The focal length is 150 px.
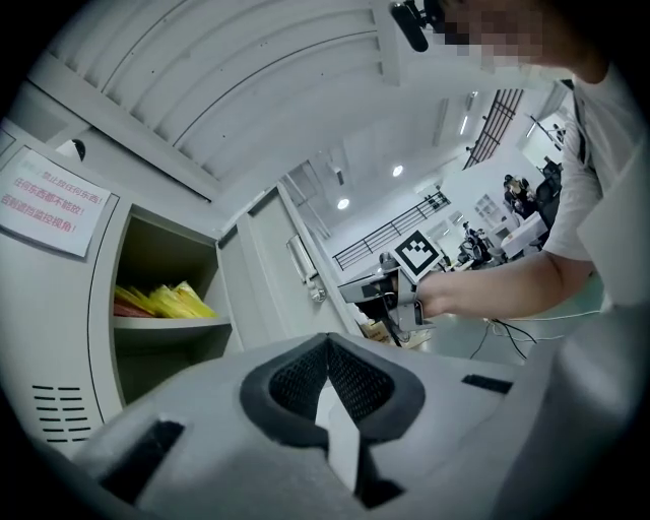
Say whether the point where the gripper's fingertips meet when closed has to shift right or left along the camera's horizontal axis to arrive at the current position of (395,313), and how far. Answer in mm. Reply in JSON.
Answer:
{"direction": "right", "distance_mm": 108}

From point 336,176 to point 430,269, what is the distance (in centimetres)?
479.1

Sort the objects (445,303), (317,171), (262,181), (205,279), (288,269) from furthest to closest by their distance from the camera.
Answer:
1. (317,171)
2. (262,181)
3. (205,279)
4. (288,269)
5. (445,303)

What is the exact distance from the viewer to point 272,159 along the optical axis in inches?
40.06

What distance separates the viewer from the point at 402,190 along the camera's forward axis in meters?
6.20

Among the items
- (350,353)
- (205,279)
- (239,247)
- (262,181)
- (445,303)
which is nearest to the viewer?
(350,353)

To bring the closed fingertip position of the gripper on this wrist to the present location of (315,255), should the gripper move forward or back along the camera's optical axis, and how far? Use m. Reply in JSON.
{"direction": "forward", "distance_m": 0.168}

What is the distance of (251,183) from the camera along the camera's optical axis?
43.24 inches

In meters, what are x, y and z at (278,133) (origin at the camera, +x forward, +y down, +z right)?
(1.021, -1.022, -0.369)

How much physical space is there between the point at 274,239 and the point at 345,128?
125.9 centimetres

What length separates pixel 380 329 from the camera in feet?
12.25

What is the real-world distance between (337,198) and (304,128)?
4.61 m

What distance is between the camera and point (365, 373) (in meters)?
0.06

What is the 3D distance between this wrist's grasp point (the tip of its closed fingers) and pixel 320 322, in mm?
149

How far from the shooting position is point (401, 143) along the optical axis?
413.6cm

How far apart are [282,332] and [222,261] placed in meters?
0.26

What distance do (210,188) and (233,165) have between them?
290mm

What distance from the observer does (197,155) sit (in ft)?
2.86

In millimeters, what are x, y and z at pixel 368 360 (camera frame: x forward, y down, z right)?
(65, 50, 21)

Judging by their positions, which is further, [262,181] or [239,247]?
[262,181]

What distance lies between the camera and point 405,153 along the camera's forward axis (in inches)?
180.44

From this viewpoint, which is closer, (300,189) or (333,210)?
(300,189)

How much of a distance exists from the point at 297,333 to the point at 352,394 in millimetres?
204

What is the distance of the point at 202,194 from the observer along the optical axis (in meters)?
1.00

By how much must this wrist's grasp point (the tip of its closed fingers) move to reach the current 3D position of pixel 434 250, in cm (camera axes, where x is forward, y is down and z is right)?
(8.9, -6.6, 15.5)

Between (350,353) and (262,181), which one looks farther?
(262,181)

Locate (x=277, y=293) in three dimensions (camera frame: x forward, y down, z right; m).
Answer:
(0.288, 0.067, -0.090)
